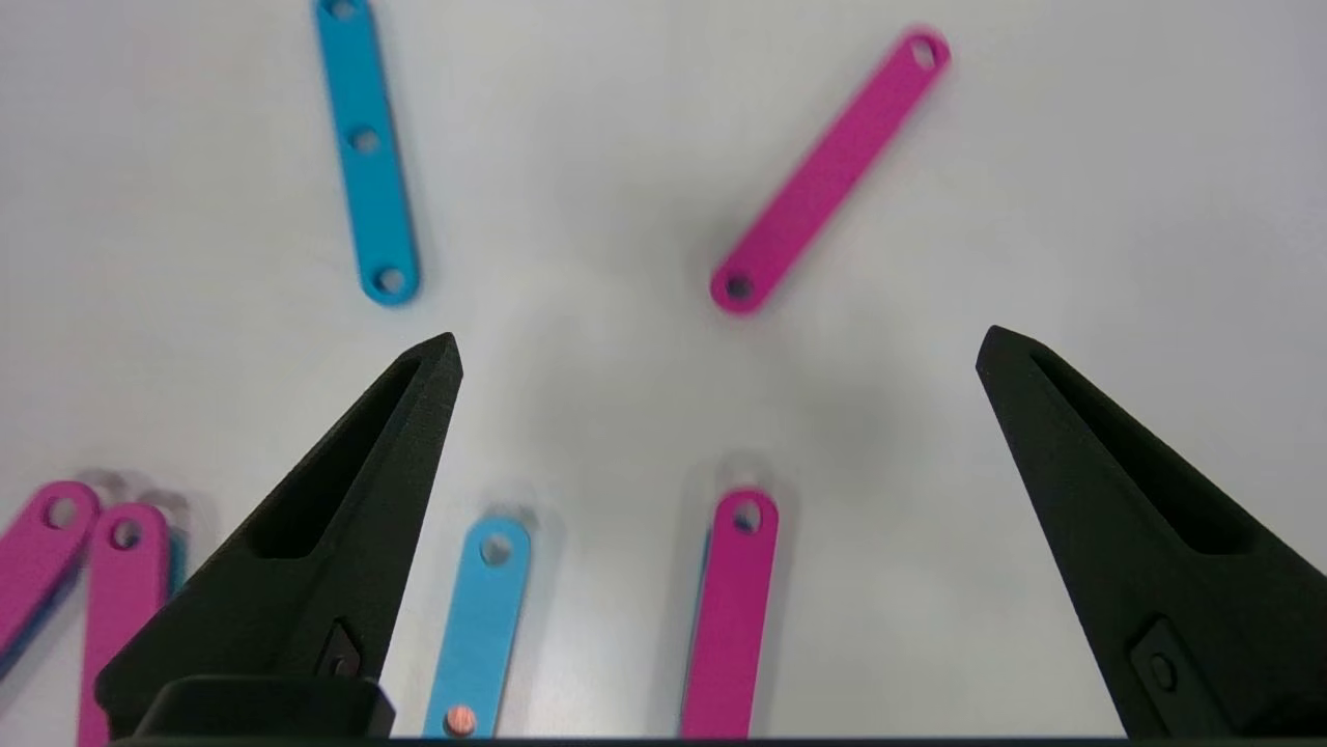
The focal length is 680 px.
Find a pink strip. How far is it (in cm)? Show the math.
Position in the image: (732, 612)
Edge pixels: (698, 610), (766, 619)
Apparent size = √((766 - 698)² + (619 - 610)²) = 69 px
Physical size ≈ 2.1 cm
Distance = focal length · physical size / apparent size = 680 · 2.1 / 69 = 20.7 cm
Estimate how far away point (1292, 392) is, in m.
0.242
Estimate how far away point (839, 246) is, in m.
0.239
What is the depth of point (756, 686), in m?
0.213
